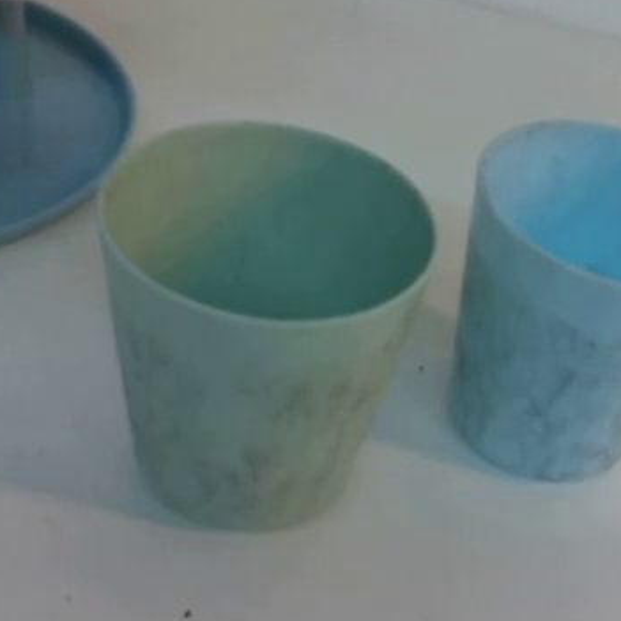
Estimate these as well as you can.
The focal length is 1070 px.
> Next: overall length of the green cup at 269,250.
About 10.6cm
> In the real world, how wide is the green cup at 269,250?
About 6.6cm
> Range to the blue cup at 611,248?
About 33.2cm
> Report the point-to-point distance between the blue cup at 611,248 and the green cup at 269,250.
About 10.7cm
